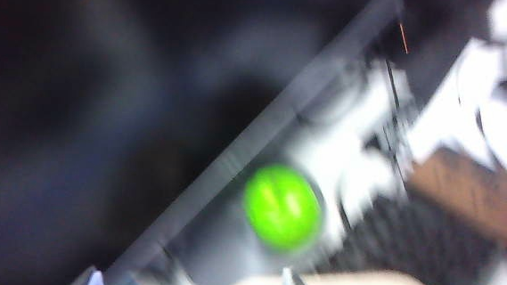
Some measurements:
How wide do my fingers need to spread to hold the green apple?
Probably around 7.9cm.
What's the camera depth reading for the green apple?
Roughly 43.9cm.
